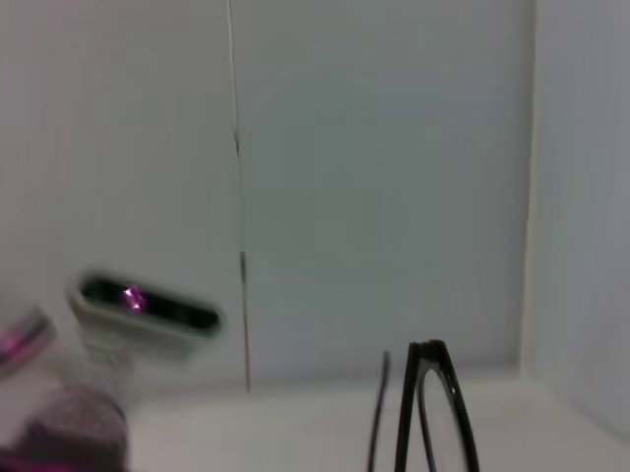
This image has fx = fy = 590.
1. Is the point at (606, 32) farther from the camera than the point at (402, 139)? (Y/N)
N.
2. Pick the farther one: the point at (511, 324) or the point at (268, 29).
point at (511, 324)
3. Find how much deeper the point at (538, 90) is than the point at (608, 101) in this image. Answer in cm.
10.4
4. is the camera less than 100 cm away from the point at (166, 100)
(Y/N)
Y.
